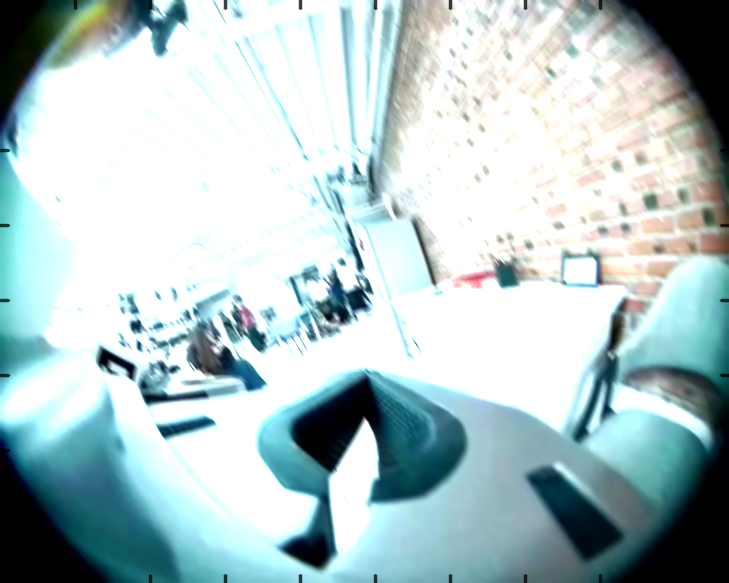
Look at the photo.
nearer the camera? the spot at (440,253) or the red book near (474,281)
The red book near (474,281), it seems.
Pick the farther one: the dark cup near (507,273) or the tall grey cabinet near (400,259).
The farther one is the tall grey cabinet.
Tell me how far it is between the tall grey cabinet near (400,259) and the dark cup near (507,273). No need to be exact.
The distance is about 4ft.
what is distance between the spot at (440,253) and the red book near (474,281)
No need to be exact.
Looks like 2ft.
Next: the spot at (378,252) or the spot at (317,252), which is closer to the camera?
The spot at (378,252) is nearer.
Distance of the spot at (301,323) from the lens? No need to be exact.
Maybe 10ft.
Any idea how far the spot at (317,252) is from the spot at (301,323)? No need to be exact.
It comes to 7ft.
